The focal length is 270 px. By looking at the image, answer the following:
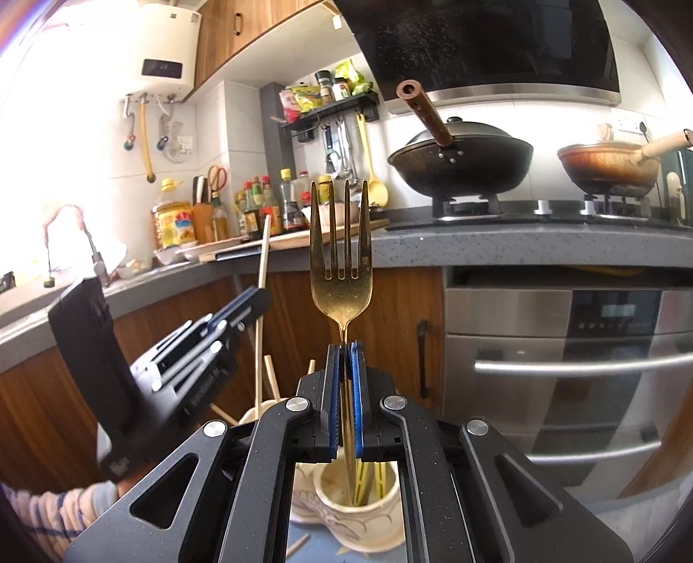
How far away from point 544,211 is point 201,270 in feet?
2.25

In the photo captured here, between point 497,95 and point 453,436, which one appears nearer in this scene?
point 453,436

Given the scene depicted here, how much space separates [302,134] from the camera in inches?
40.02

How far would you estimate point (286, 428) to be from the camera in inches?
2.72

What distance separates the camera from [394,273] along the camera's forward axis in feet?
1.37

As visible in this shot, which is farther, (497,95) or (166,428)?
(497,95)

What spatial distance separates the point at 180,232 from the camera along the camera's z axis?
82.5 centimetres

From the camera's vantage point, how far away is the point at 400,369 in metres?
0.47

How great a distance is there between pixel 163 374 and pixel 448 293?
0.37 meters

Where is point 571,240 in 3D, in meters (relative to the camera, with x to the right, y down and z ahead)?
(0.283, -0.058, 0.245)

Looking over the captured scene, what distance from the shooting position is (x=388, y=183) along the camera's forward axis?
94.0cm

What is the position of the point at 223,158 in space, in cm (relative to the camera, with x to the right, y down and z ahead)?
(-50.2, -52.2, 91.2)

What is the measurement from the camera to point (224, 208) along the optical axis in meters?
0.93

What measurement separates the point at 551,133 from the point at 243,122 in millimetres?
1207

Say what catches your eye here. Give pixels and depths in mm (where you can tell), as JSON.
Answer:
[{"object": "blue patterned cloth", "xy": [312, 550]}, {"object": "oven", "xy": [576, 347]}, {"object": "cream ceramic cup", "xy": [334, 516], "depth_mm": 170}, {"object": "gold fork", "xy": [341, 282], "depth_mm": 131}, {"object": "striped sleeve", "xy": [48, 516]}]

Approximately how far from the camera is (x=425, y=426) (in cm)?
6.7

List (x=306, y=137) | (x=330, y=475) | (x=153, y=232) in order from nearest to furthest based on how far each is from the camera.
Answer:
(x=330, y=475) → (x=153, y=232) → (x=306, y=137)

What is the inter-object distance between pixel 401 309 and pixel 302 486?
1.007 feet
